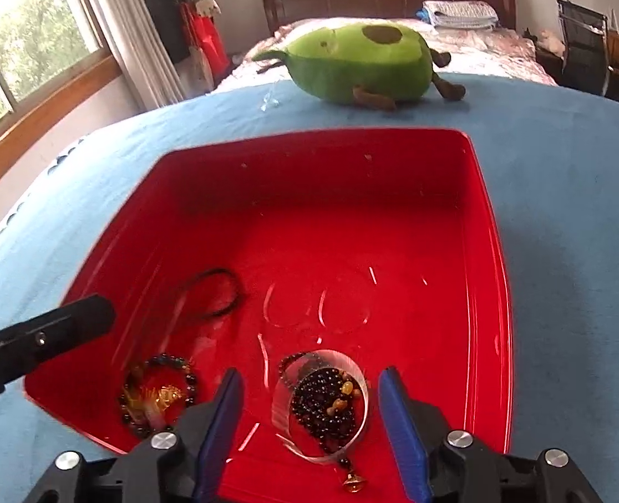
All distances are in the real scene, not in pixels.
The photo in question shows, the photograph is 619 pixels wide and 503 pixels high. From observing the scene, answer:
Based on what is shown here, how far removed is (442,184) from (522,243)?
0.245ft

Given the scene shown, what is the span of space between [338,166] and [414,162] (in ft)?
0.187

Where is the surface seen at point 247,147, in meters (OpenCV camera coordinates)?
(-0.049, -0.083, 0.260)

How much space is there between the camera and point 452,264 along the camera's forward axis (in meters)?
0.218

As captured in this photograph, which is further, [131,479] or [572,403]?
[572,403]

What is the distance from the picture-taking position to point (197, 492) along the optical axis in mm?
59

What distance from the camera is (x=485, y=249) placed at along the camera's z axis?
0.167 meters

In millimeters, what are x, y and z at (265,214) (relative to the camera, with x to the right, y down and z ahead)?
(-37, -32, 291)

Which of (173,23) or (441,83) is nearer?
(441,83)

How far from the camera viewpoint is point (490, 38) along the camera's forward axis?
4.975 feet

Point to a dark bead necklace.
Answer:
(326, 408)

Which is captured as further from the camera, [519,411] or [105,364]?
[105,364]

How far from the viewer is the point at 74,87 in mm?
1261

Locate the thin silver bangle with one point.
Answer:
[358,381]

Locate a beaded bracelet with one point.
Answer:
(188,381)

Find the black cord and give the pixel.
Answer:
(214, 291)

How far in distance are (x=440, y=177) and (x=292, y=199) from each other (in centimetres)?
12.3

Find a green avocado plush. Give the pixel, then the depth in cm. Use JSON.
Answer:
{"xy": [360, 64], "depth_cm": 34.8}

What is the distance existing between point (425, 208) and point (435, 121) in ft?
0.502

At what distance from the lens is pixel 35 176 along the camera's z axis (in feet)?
3.684

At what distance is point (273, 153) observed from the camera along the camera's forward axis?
0.849 ft

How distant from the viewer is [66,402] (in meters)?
0.167

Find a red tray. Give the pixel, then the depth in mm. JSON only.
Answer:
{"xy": [493, 253], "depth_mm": 145}
